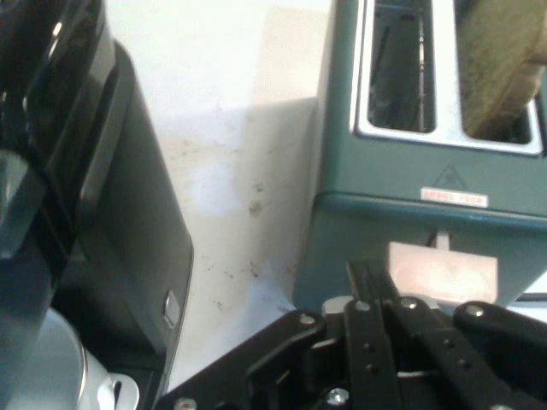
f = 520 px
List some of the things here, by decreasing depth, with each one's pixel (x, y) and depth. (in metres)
- bread slice: [502, 43], 0.284 m
- white cup: [60, 374], 0.254 m
- black coffee machine: [93, 231], 0.207 m

